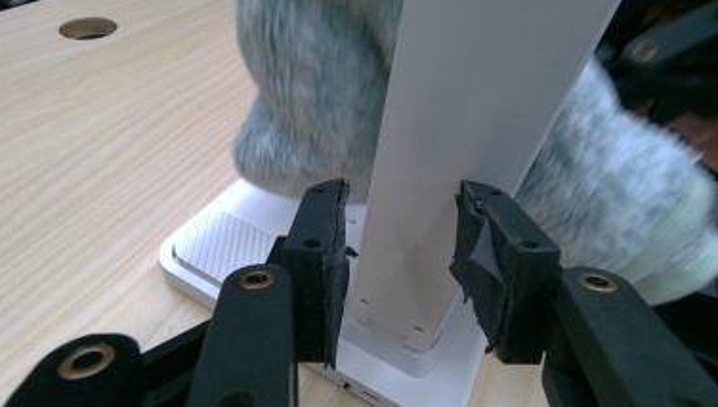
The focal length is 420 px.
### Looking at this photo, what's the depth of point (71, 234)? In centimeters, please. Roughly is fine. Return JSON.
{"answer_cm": 24}

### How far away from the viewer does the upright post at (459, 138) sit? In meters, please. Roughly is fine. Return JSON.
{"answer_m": 0.10}

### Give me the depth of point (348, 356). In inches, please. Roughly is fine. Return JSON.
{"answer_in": 8}

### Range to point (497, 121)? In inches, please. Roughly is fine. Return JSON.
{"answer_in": 4}

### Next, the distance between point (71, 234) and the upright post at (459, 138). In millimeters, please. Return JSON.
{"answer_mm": 238}

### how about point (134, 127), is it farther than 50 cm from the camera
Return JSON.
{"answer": false}

